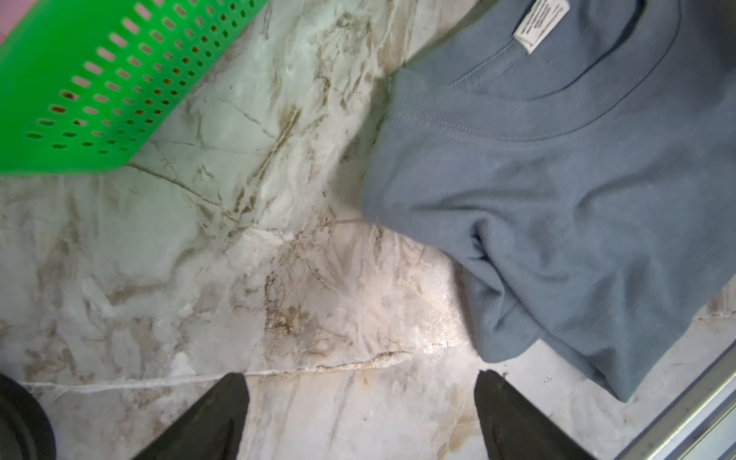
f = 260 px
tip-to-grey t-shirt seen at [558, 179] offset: 4.8 in right, 1.8 in up and 3.8 in forward
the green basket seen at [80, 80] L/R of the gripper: Left
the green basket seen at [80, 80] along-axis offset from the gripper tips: 2.3 in
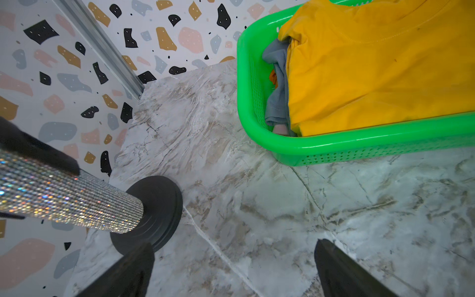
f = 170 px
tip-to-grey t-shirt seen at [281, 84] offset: 2.7 in right, 2.4 in up and 8.0 in forward
